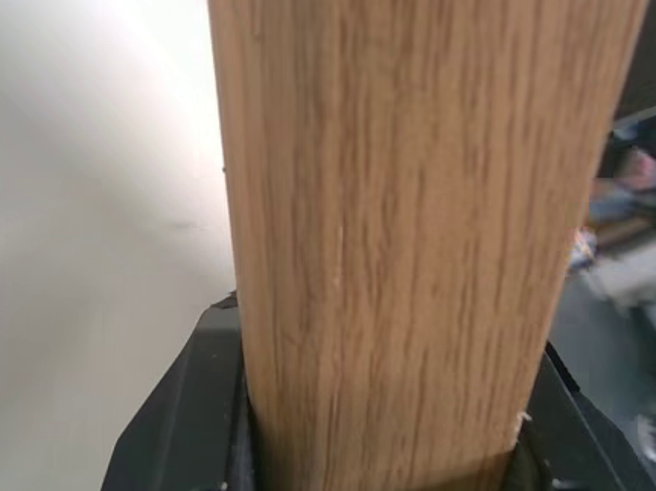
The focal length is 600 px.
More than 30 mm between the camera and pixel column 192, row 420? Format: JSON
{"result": true}

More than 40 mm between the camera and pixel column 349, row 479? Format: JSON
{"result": true}

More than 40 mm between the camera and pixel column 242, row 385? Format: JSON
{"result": true}

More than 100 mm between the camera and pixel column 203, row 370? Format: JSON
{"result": false}

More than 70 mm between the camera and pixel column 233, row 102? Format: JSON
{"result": false}

